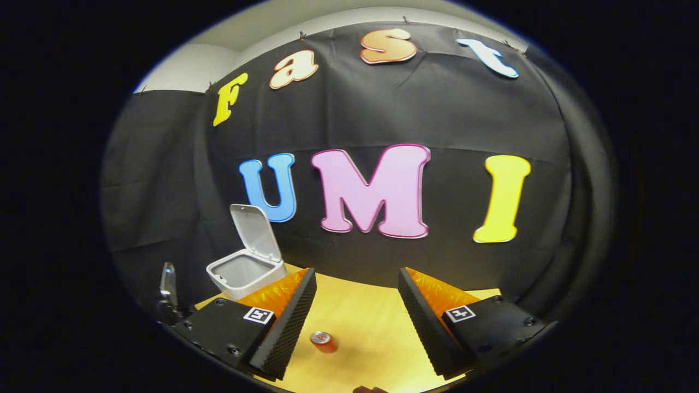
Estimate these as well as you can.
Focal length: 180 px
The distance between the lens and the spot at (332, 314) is 48.7 centimetres.
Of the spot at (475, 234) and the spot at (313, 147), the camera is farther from the spot at (313, 147).
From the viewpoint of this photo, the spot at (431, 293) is 9.1 centimetres away.
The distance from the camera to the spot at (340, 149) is 48.4 centimetres.
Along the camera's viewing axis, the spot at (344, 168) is 49.5 centimetres out.
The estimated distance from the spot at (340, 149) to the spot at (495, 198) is 47.1 centimetres.
